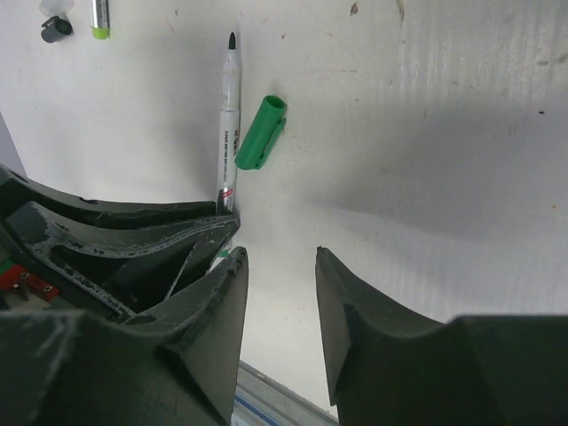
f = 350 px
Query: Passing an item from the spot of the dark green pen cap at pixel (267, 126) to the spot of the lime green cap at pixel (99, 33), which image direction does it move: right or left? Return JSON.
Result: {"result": "left"}
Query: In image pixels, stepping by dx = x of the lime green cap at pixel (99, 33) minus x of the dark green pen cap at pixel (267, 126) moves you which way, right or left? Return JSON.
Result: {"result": "left"}
